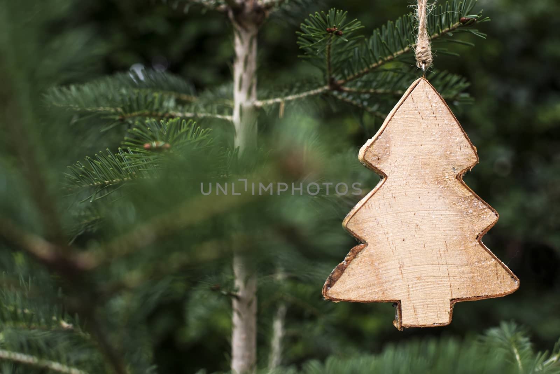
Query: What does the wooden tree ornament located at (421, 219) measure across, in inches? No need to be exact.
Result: 3 in
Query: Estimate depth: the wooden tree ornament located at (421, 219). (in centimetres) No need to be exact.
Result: 29 cm
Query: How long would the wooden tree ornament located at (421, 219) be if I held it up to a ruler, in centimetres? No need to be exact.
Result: 13 cm
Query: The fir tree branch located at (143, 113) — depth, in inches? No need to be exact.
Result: 13 in
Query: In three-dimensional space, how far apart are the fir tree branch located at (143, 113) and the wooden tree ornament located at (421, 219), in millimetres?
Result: 171 mm
